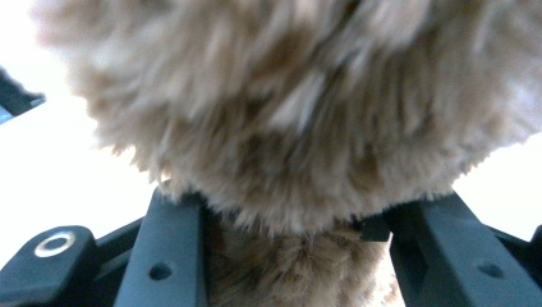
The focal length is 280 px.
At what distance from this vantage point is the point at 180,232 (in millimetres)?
61

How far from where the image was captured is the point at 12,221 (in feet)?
0.85

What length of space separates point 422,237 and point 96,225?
0.862 ft

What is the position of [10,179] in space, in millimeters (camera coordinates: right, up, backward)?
(-286, -28, -303)

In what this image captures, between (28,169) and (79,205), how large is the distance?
10.9cm

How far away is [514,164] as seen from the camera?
0.23 meters

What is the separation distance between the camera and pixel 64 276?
5.2 centimetres

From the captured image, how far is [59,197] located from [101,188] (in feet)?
0.14

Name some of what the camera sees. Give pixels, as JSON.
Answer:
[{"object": "fur", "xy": [294, 96]}]

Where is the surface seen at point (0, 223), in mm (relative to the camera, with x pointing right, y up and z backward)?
(-256, -66, -261)

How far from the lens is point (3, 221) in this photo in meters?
0.26

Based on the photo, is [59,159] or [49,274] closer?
[49,274]

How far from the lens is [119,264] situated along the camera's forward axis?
6.5 cm

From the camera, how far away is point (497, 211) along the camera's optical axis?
0.20m

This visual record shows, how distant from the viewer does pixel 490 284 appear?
4.9 cm

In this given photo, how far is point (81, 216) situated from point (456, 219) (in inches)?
11.39

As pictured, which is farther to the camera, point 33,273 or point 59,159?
point 59,159

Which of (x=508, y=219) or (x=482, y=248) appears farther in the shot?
(x=508, y=219)
